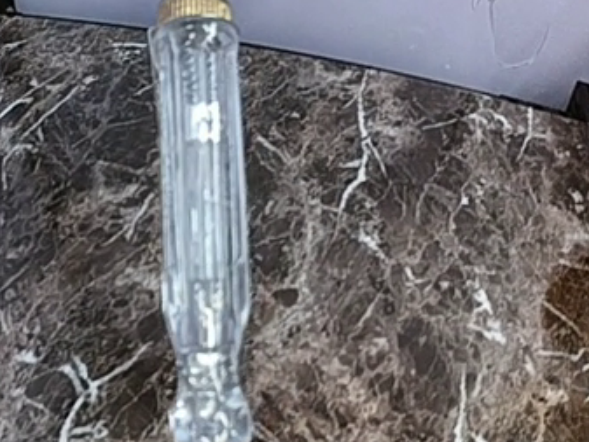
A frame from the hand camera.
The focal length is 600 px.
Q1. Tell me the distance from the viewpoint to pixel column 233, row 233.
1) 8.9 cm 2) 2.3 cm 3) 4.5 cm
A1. 1)

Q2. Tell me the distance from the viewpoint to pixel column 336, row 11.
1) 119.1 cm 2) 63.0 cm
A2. 2)

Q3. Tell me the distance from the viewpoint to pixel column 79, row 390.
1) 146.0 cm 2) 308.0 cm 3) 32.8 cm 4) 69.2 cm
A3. 3)

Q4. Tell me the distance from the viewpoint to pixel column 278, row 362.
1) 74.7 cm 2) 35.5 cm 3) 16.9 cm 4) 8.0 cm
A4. 2)

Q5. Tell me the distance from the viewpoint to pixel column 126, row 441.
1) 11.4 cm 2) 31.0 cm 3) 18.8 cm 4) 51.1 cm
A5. 2)

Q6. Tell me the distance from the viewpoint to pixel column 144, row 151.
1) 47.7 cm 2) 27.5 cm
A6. 1)

